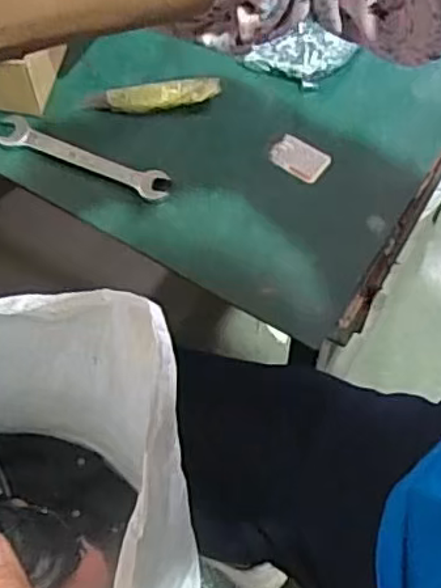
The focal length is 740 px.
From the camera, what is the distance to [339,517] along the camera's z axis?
0.533 m

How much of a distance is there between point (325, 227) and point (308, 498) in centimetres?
20.0

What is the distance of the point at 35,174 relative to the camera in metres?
0.522

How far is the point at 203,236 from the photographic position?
1.667 ft

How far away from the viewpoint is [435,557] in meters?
0.406

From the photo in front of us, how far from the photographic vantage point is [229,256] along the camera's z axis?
1.648 feet

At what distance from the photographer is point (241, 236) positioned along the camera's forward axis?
0.511 m

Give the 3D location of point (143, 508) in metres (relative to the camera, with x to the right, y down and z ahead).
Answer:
(-0.038, 0.107, 0.363)

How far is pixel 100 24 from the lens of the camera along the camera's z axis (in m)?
0.255

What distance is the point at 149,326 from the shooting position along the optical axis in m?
0.410

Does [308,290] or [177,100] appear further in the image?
[177,100]

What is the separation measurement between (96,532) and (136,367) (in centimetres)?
18.4

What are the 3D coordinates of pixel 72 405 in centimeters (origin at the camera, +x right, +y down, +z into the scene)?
(-11.4, 8.6, 56.5)

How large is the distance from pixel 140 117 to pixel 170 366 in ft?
0.757

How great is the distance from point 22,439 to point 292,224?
0.292 meters

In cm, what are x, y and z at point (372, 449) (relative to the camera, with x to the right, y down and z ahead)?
(11.4, 11.7, 54.6)

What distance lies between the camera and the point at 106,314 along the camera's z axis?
0.445 metres

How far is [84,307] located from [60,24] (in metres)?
0.218

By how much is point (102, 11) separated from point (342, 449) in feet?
1.275
